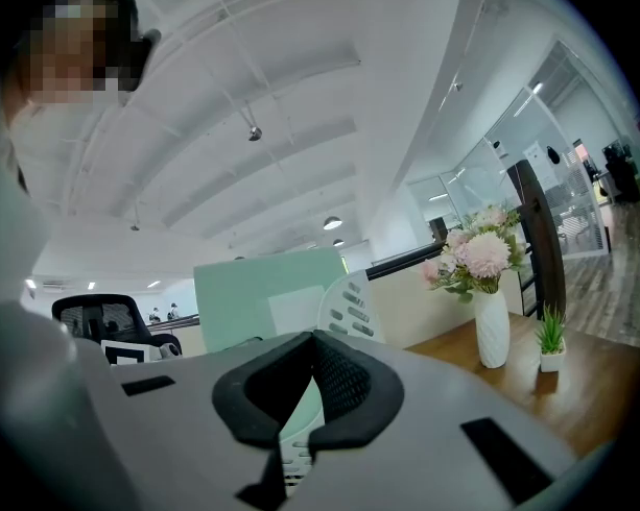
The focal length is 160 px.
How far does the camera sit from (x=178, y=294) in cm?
490.3

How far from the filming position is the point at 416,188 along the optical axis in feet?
10.36

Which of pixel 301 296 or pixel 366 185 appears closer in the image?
pixel 301 296

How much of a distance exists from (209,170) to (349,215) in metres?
5.04

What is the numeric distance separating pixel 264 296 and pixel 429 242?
3.39m

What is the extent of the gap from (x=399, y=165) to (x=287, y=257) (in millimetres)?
2441

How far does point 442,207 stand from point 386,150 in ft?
7.58

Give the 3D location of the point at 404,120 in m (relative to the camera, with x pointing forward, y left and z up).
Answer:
(1.345, -0.982, 1.544)

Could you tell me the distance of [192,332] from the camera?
63.2cm

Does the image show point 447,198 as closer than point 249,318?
No

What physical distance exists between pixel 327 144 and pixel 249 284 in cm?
368.7

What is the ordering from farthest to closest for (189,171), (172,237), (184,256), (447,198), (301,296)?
(184,256)
(172,237)
(447,198)
(189,171)
(301,296)

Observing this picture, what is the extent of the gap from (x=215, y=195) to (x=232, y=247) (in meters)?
3.10

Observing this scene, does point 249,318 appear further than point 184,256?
No

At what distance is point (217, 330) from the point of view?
17.1cm

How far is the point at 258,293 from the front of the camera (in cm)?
21.4

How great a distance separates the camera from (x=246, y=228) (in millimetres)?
5091

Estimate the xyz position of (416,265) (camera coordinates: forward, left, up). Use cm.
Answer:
(49.1, -32.8, -3.5)

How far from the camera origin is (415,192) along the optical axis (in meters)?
3.19

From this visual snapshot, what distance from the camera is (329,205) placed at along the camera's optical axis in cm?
546.7

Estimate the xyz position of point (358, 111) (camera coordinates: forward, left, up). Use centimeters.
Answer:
(218.4, -71.1, 258.6)

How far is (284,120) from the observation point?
2.17m

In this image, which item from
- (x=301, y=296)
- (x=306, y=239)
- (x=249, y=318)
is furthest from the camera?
(x=306, y=239)
